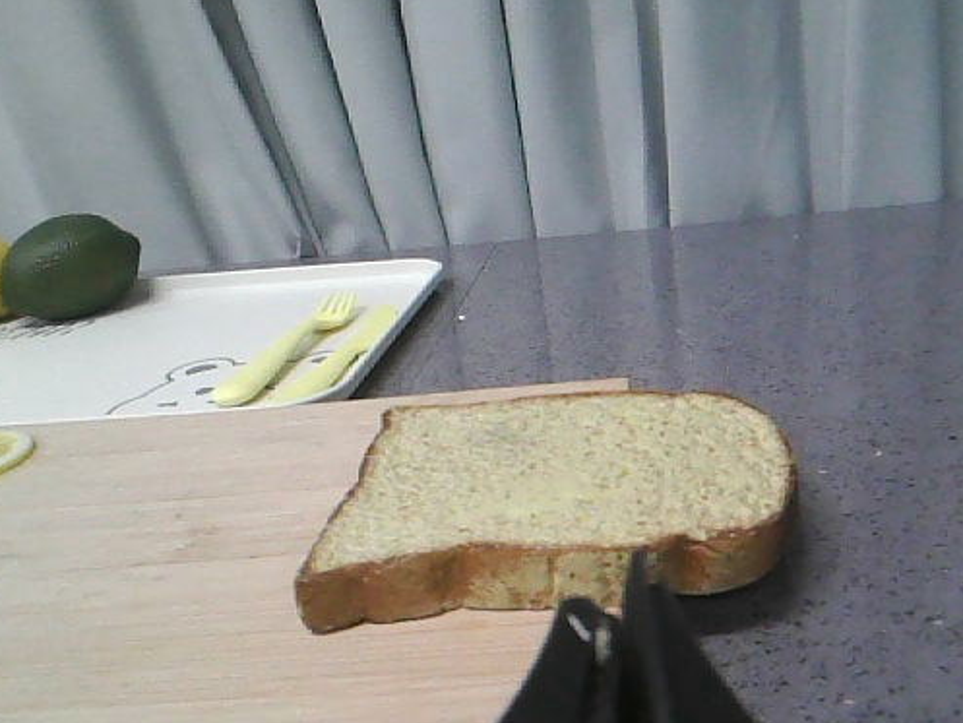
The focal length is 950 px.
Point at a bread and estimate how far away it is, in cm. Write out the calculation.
Location: (568, 499)
Edge pixels: (327, 522), (794, 478)
Apparent size = sqrt((794 - 327)^2 + (522 - 478)^2) = 469 px
Actual size ≈ 14.1 cm
Distance from the camera = focal length * actual size / apparent size = 950 * 14.1 / 469 = 28.6 cm
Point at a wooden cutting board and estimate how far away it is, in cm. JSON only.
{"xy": [161, 625], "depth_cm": 27.4}
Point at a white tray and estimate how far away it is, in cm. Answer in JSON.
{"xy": [121, 342], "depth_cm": 59.2}
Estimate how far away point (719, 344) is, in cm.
49.7
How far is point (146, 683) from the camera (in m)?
0.250
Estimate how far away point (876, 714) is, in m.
0.237
